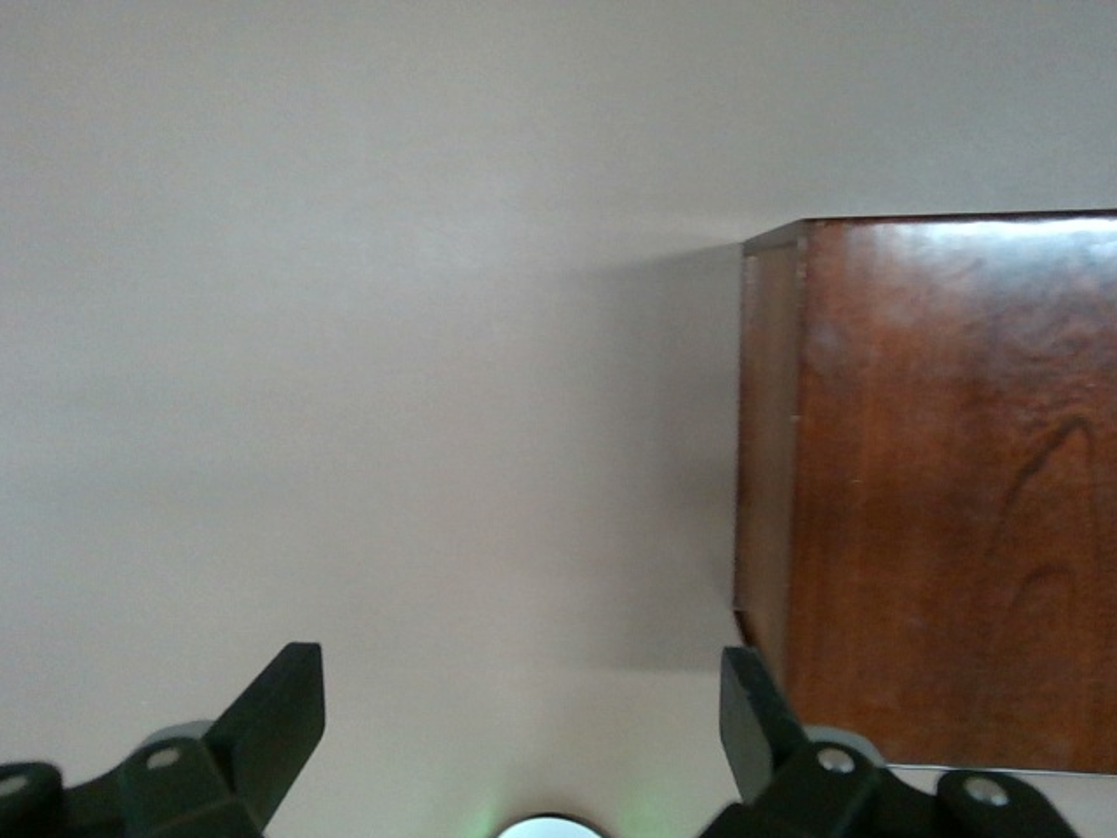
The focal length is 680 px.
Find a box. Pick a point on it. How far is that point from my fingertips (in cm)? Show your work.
Where the fingertips would meet: at (521, 682), depth ≈ 16.4 cm
Box: at (950, 489), depth ≈ 39.4 cm
Ahead = object depth − fingertip depth = 39.4 − 16.4 = 23.0 cm
Right of the fingertips ≈ 23.7 cm
Down from the fingertips ≈ -2.5 cm
Straight-line distance = √(ahead² + right² + down²) = √(23.0² + 23.7² + (-2.5)²) = 33.1 cm
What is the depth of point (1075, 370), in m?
0.38
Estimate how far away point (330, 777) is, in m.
0.72
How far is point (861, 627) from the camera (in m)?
0.42
